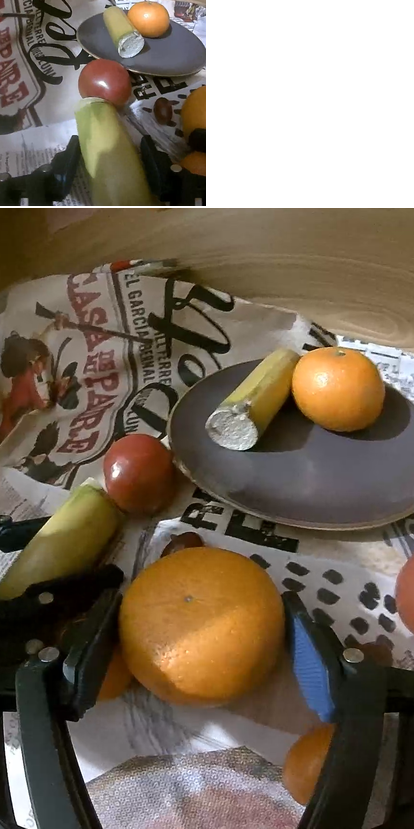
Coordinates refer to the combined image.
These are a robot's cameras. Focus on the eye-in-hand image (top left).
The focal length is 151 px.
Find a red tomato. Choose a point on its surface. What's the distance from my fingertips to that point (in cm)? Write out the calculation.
Where the fingertips would meet: at (111, 140), depth ≈ 13.1 cm
Red tomato: at (105, 81), depth ≈ 11.8 cm
Ahead = object depth - fingertip depth = 11.8 - 13.1 = -1.3 cm
Right of the fingertips ≈ -0.5 cm
Down from the fingertips ≈ -5.0 cm
Distance = sqrt(ahead^2 + right^2 + down^2) = sqrt((-1.3)^2 + (-0.5)^2 + (-5.0)^2) = 5.2 cm
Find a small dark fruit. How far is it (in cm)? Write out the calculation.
Location: (162, 109)
Edges: (161, 97), (165, 125)
Apparent span = sqrt((165 - 161)^2 + (125 - 97)^2) = 28 px
Physical span ≈ 2.6 cm
Distance = focal length * physical span / apparent span = 151 * 2.6 / 28 = 14.0 cm
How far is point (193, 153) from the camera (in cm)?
9.5
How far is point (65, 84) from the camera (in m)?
0.161
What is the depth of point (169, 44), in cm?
21.4
